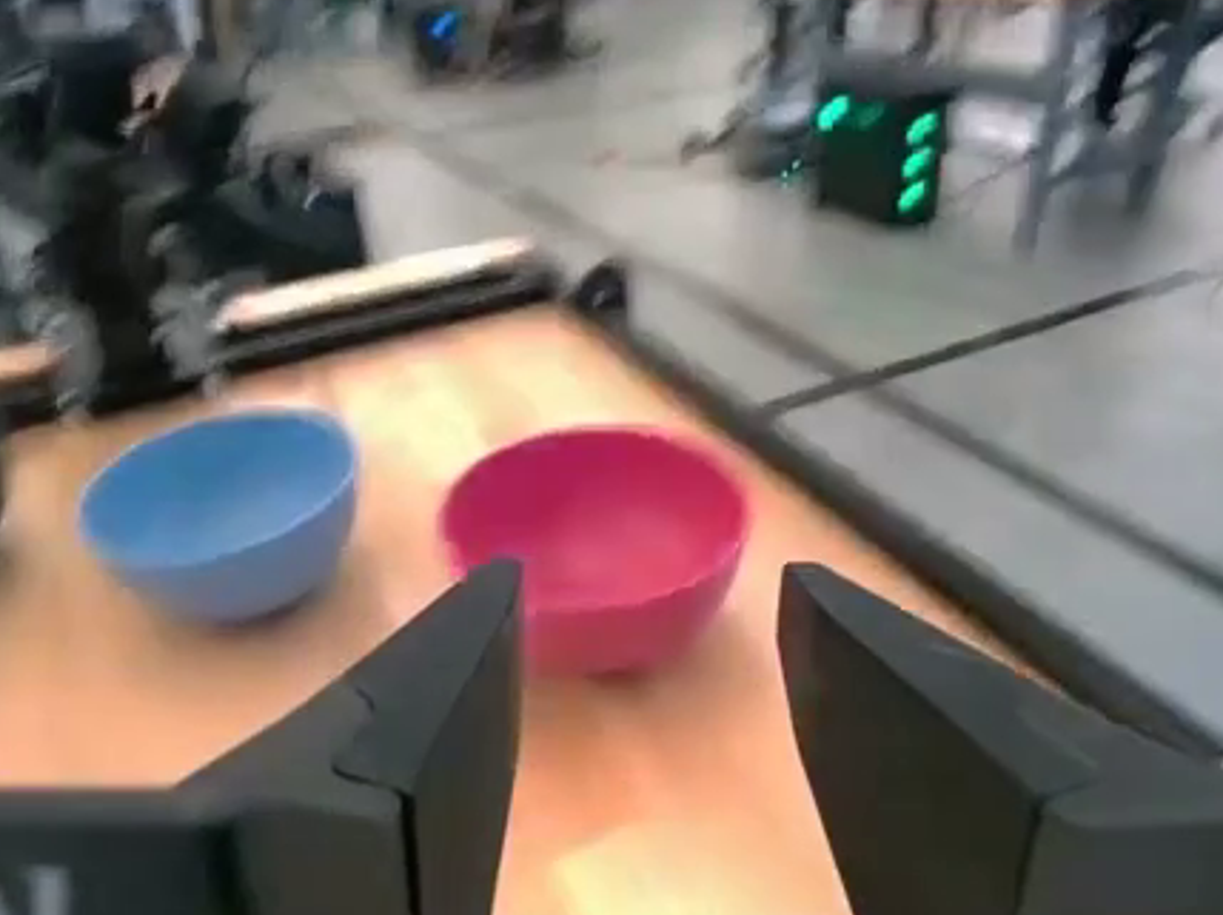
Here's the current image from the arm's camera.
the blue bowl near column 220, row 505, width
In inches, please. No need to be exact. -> 6 in.
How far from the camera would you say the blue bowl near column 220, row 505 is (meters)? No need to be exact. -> 0.56 m.
